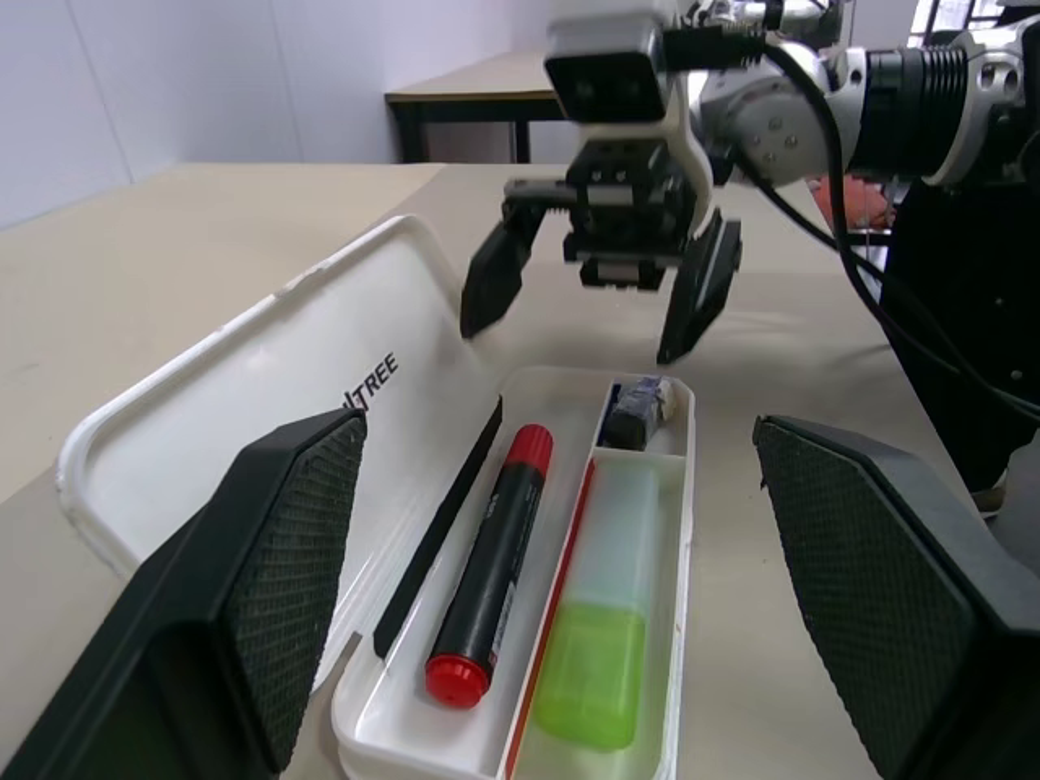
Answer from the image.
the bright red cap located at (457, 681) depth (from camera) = 18 centimeters.
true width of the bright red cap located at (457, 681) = 2 centimeters.
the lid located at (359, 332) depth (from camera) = 22 centimeters.
